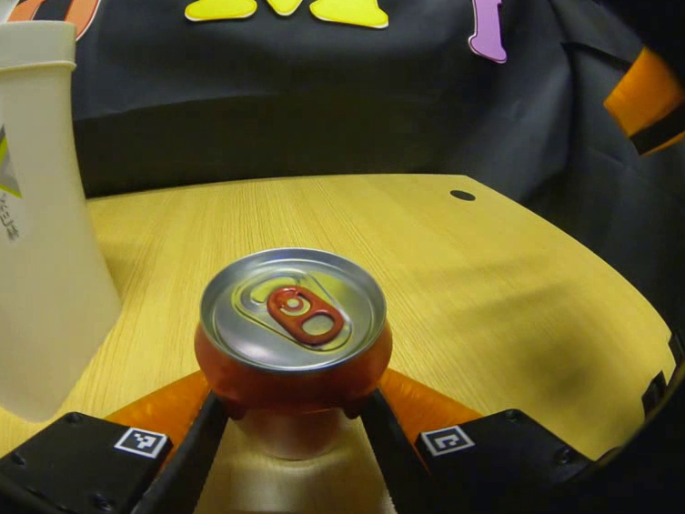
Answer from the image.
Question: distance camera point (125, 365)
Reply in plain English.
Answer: It's 164 mm away.

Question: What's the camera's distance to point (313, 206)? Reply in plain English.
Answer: 429 mm or so.

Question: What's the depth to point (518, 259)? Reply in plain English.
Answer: Approximately 343 mm.

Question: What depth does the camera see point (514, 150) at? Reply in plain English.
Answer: It's 616 mm away.

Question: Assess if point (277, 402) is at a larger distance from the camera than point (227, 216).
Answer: No.

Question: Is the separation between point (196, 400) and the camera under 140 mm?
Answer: Yes.

